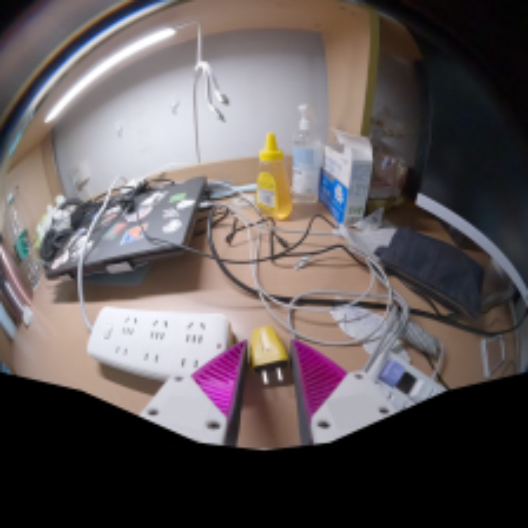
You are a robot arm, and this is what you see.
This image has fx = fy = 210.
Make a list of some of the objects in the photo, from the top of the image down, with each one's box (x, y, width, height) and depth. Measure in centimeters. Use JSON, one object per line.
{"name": "clear pump bottle", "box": [292, 104, 31, 99], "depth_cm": 32.8}
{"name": "blue and white box", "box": [318, 130, 54, 94], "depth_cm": 26.9}
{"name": "yellow plastic bottle", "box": [257, 132, 35, 87], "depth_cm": 33.0}
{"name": "black laptop with stickers", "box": [47, 177, 160, 101], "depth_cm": 27.6}
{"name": "black cable", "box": [398, 276, 45, 40], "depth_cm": 21.2}
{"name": "white power strip", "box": [87, 306, 144, 74], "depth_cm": 16.7}
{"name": "yellow power plug adapter", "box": [250, 325, 40, 59], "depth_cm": 15.8}
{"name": "white electronic device", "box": [141, 342, 107, 104], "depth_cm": 7.3}
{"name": "white electronic device", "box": [377, 354, 69, 56], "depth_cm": 11.7}

